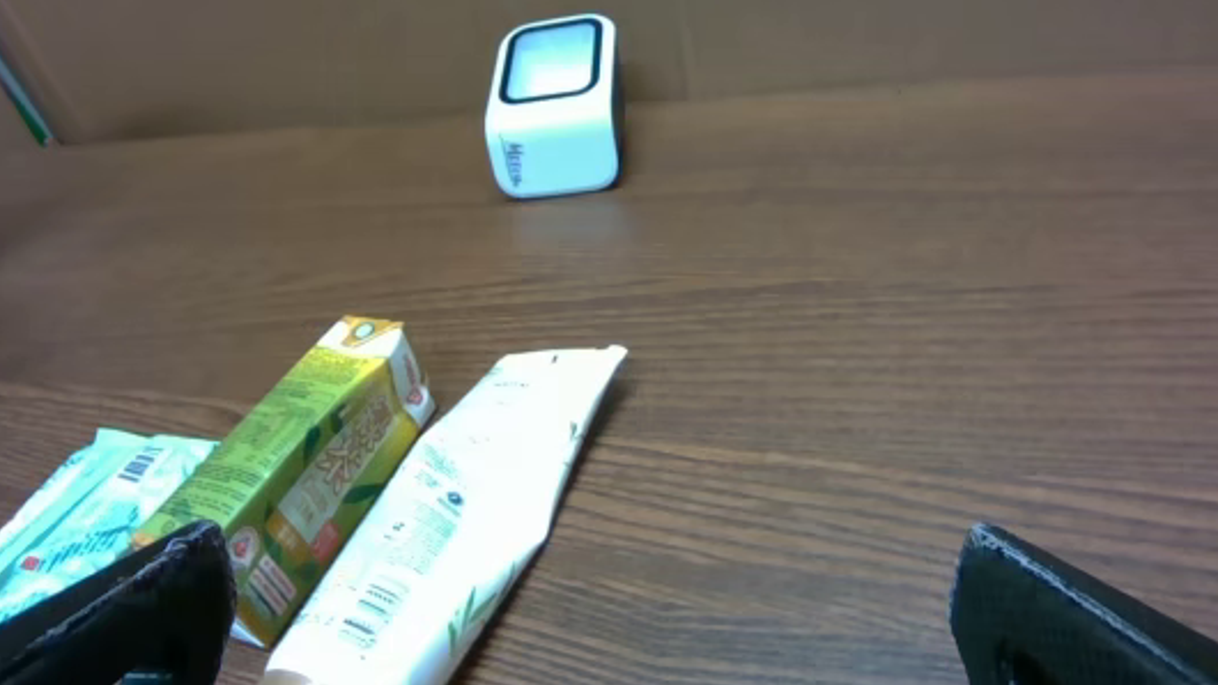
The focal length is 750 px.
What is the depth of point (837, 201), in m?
0.46
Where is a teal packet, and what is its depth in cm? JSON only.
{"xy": [60, 539], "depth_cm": 31.7}
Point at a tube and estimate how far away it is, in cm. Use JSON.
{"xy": [449, 536], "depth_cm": 27.2}
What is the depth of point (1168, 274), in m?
0.35
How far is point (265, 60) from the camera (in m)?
0.76
